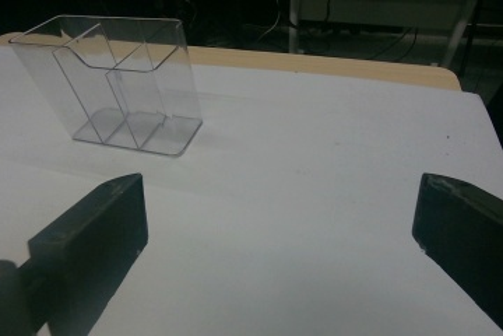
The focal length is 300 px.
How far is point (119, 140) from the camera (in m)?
0.286
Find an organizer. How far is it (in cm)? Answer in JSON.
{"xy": [122, 109], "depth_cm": 25.7}
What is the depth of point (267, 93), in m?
0.346
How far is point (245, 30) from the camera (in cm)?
176.8
